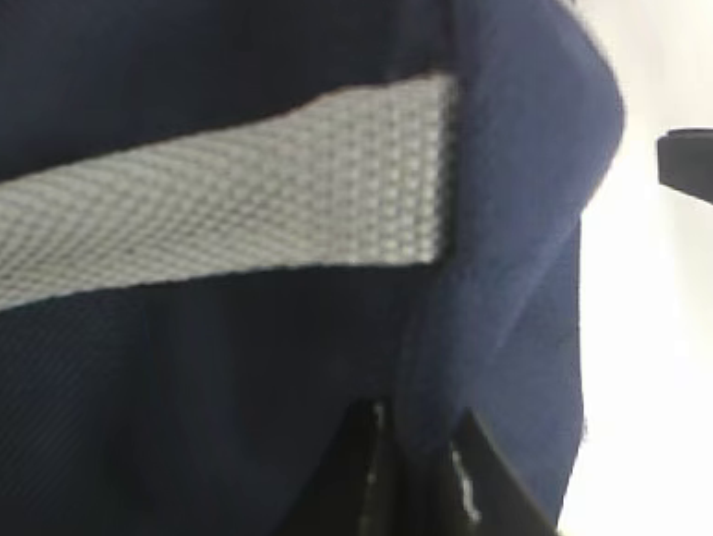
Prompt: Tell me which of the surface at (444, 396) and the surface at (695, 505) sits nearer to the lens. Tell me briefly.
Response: The nearer one is the surface at (444, 396).

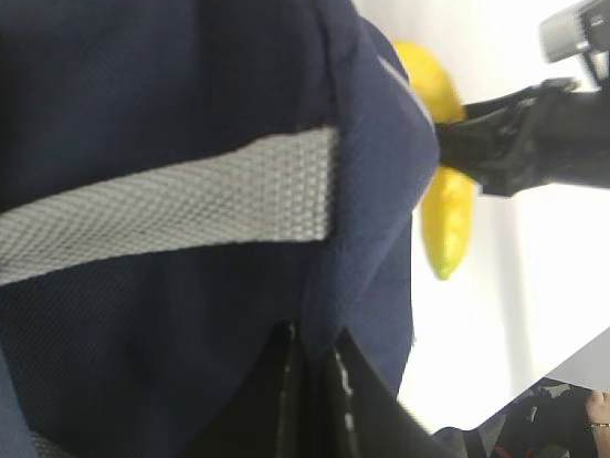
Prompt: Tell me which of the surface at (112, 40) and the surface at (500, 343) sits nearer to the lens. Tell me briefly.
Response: The nearer one is the surface at (112, 40).

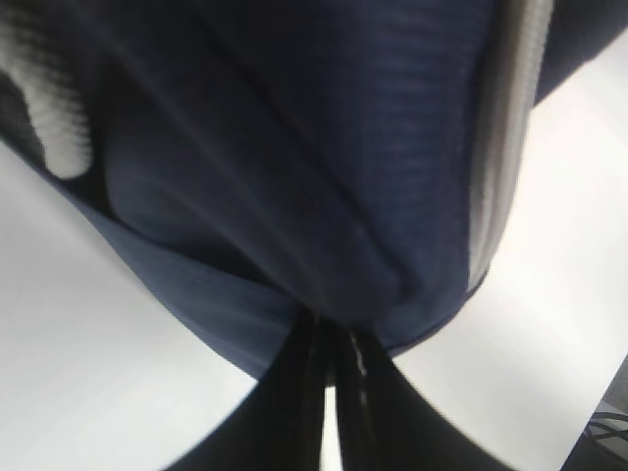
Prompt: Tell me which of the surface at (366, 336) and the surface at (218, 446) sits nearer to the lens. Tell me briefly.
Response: The nearer one is the surface at (218, 446).

